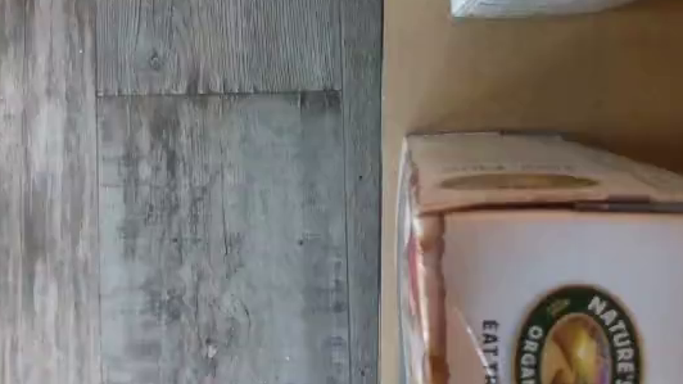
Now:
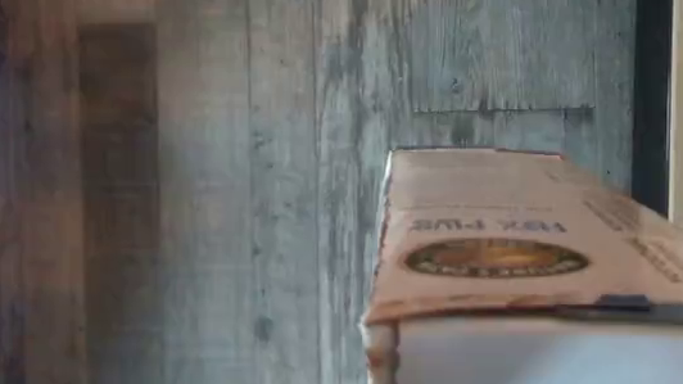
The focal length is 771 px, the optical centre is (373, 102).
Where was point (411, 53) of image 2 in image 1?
[97, 16]
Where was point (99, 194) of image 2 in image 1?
out of view
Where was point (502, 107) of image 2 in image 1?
[218, 89]
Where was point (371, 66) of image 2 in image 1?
[45, 34]
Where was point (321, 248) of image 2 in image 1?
out of view
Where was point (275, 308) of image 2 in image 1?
out of view
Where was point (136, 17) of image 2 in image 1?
out of view
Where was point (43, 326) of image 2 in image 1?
out of view
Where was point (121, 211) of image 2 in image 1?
out of view
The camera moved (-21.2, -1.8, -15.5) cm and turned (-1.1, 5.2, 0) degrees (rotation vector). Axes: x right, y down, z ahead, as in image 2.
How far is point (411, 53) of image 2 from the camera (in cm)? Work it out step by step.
In image 1: (97, 16)
Lens distortion: small
Corrected for the turn = (97, 16) rotated by (1.1, -5.2, 0) degrees = (14, -3)
Parallax in x = 14 - 411 = -397 px
Pixels from centre = 14 - 373 = -359 px
Depth = (focal length * move right - pixels from centre * move ahead) / parallax = (771 * (-21.2) - (-359) * (-15.5)) / (-397) = (-16345.2 - 5564.5) / (-397) = -21909.7 / (-397) = 55.2 cm
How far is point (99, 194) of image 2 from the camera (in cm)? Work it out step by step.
In image 1: out of view, so can't triangulate
Depth by eye: about 55.4 cm
